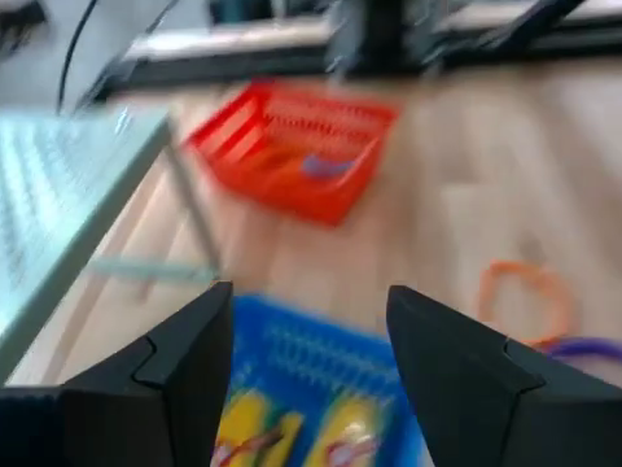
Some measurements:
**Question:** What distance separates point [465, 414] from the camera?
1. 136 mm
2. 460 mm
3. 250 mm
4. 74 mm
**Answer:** 4. 74 mm

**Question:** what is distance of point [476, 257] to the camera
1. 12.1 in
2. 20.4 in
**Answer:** 1. 12.1 in

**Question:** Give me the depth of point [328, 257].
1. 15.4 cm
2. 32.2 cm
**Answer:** 2. 32.2 cm

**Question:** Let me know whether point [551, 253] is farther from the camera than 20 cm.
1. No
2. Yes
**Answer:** 2. Yes

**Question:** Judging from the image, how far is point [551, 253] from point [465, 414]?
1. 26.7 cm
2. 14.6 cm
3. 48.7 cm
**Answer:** 1. 26.7 cm

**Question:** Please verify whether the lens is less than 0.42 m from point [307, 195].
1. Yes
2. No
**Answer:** 1. Yes

